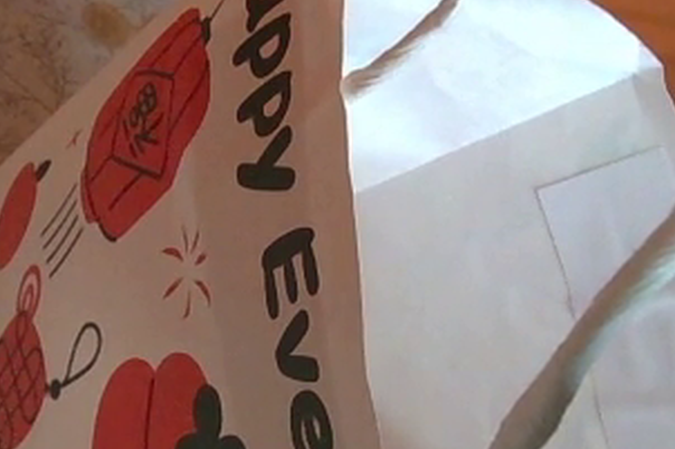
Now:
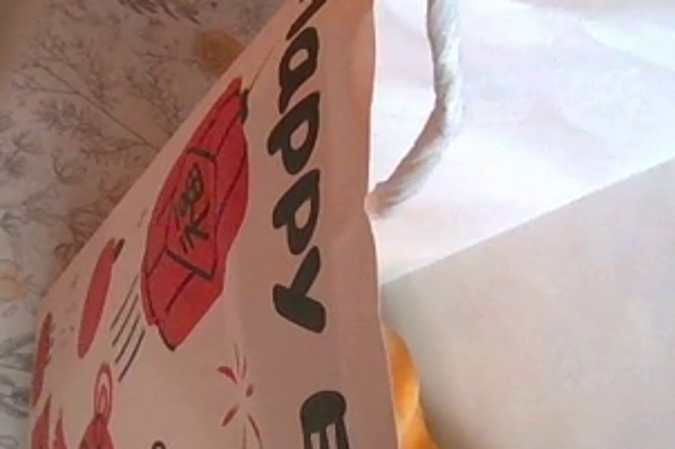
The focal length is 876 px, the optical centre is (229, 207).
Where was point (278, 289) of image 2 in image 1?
[243, 166]
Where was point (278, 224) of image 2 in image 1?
[243, 118]
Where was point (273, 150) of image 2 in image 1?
[240, 62]
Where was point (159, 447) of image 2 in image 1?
[91, 328]
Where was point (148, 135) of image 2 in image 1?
[37, 91]
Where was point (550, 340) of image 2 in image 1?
[400, 280]
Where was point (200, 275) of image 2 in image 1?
[148, 175]
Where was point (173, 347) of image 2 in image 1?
[114, 239]
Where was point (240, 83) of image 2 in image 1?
[197, 13]
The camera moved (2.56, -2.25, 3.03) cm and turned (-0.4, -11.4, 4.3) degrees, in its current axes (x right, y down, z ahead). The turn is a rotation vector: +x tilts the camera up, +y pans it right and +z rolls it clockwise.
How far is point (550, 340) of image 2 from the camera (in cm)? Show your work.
Match in image 1: (400, 280)
Lens distortion: small
With the camera's turn undone = (400, 280) rotated by (0.4, 11.4, -4.3) degrees = (596, 258)
Parallax in y = 258 - 340 = -82 px
Pixels from centre = 258 - 207 = 51 px
Depth = (focal length * move down - pixels from centre * move ahead) / parallax = (876 * (-2.25) - 51 * 3.03) / (-82) = (-1971 - 154.53) / (-82) = -2125.53 / (-82) = 25.9 cm
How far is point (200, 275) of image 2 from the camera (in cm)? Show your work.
Match in image 1: (148, 175)
Lens distortion: small
With the camera's turn undone = (148, 175) rotated by (0.4, 11.4, -4.3) degrees = (320, 168)
Parallax in x = 320 - 200 = 120 px
Pixels from centre = 320 - 229 = 91 px
Depth = (focal length * move right - pixels from centre * move ahead) / parallax = (876 * 2.56 - 91 * 3.03) / 120 = (2242.56 - 275.73) / 120 = 1966.83 / 120 = 16.4 cm
